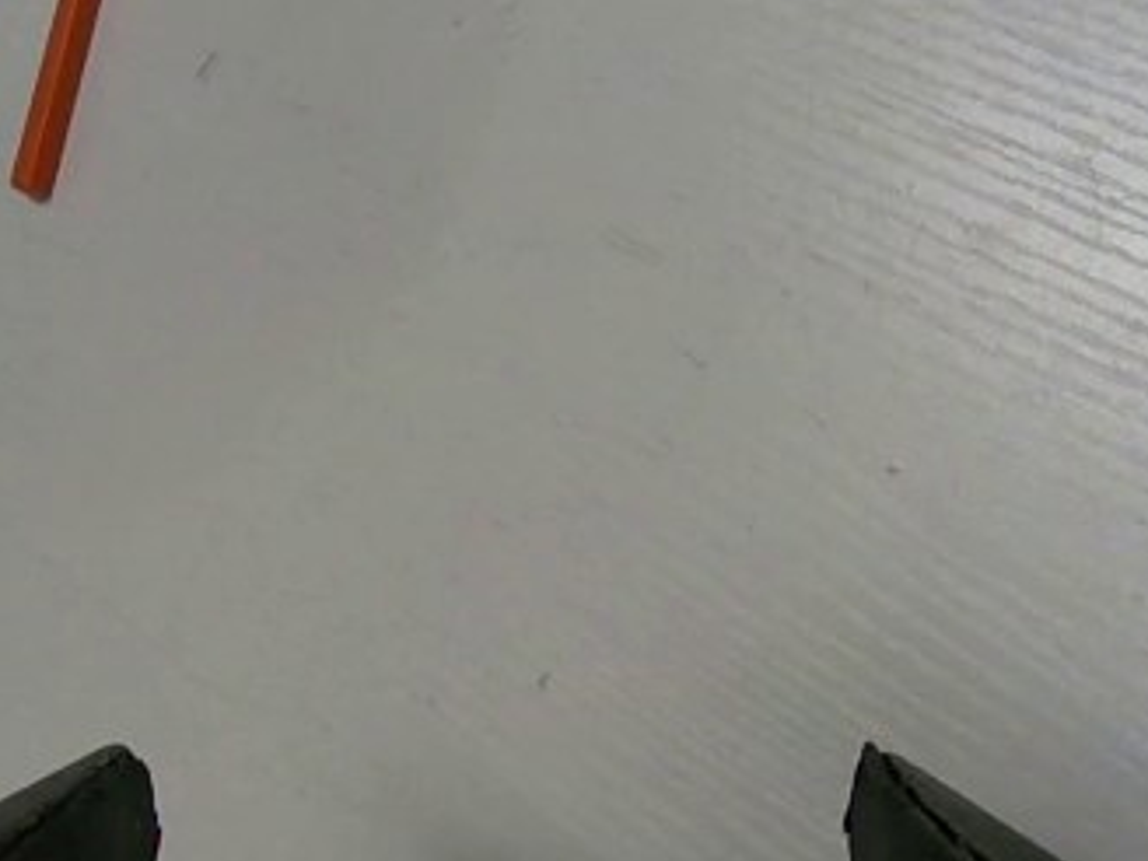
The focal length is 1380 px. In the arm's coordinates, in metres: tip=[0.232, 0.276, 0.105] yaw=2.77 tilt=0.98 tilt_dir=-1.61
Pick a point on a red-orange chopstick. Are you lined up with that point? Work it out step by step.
Red-orange chopstick: pixel (47, 103)
Going straight down, the gripper lands at: (753, 739)
Gap right in the image ≈ -0.152 m
Gap up in the image ≈ 0.129 m
Image right, in the arm's axes = (cos(yaw), sin(yaw)) = (cos(2.77), sin(2.77)) = (-0.932, 0.363)
Image up, in the arm's axes = (-sin(yaw), cos(yaw)) = (-0.363, -0.932)
Move = gap right * image right + gap up * image up = -0.152 * (-0.932, 0.363) + 0.129 * (-0.363, -0.932) = (0.095, -0.175) m
New position = tip + move = (0.232, 0.276) + (0.095, -0.175) = (0.327, 0.101) m
Distance to move = sqrt(0.095^2 + (-0.175)^2) = 0.199 m
Lined up (within 0.02 m)? 0.199 >= 0.02, so no
